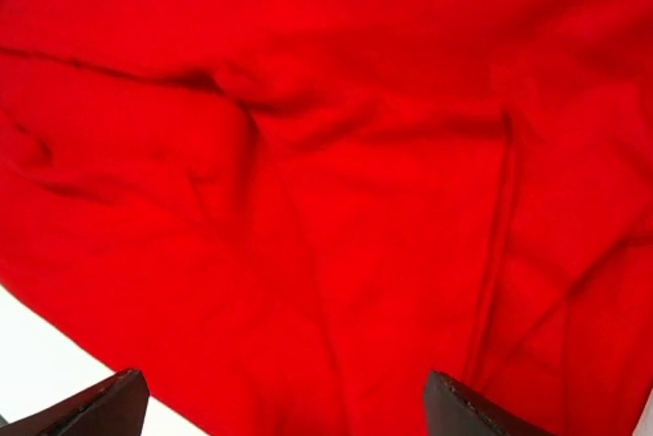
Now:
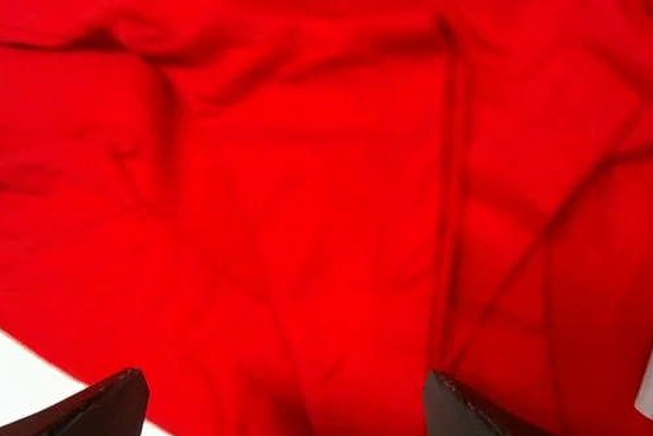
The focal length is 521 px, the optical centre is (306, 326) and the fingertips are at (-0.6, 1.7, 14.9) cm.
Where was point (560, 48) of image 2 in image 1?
[597, 146]
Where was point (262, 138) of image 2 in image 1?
[334, 183]
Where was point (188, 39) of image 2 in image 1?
[283, 92]
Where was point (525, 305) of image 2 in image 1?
[547, 349]
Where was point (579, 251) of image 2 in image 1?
[596, 309]
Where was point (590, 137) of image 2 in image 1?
[613, 219]
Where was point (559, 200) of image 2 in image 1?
[584, 267]
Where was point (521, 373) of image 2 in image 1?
[538, 404]
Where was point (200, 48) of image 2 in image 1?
[292, 101]
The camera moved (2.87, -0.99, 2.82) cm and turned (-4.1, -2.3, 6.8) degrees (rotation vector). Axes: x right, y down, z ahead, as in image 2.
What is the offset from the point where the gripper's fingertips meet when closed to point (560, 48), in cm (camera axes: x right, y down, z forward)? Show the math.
In image 1: (597, 146)
Lens distortion: small
With the camera's turn undone = (597, 146) rotated by (4.1, 2.3, -6.8) degrees = (607, 62)
Disparity in x = 607 - 560 = 47 px
Pixels from centre = 607 - 306 = 301 px
Depth = (focal length * move right - pixels from centre * move ahead) / disparity = (521 * 2.87 - 301 * 2.82) / 47 = (1495.27 - 848.82) / 47 = 646.45 / 47 = 13.8 cm
Right of the camera = (x - centre x) * depth / focal length = (560 - 306) * 13.8 / 521 = 6.7 cm
Down from the camera = (y - centre y) * depth / focal length = (48 - 326) * 13.8 / 521 = -7.4 cm
From the fingertips = (right, down, depth) - fingertips = (6.7, -7.4, 13.8) - (-0.6, 1.7, 14.9) = (7.3, -9.1, -1.1) cm
Between the fingers? no
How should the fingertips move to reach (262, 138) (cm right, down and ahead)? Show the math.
In image 1: (334, 183)
Lens distortion: small
With the camera's turn undone = (334, 183) rotated by (4.1, 2.3, -6.8) degrees = (336, 138)
Disparity in x = 336 - 262 = 74 px
Pixels from centre = 336 - 306 = 30 px
Depth = (focal length * move right - pixels from centre * move ahead) / disparity = (521 * 2.87 - 30 * 2.82) / 74 = (1495.27 - 84.6) / 74 = 1410.67 / 74 = 19.1 cm
Right of the camera = (x - centre x) * depth / focal length = (262 - 306) * 19.1 / 521 = -1.6 cm
Down from the camera = (y - centre y) * depth / focal length = (138 - 326) * 19.1 / 521 = -6.9 cm
From the fingertips = (right, down, depth) - fingertips = (-1.6, -6.9, 19.1) - (-0.6, 1.7, 14.9) = (-1.0, -8.6, 4.2) cm
Between the fingers? no
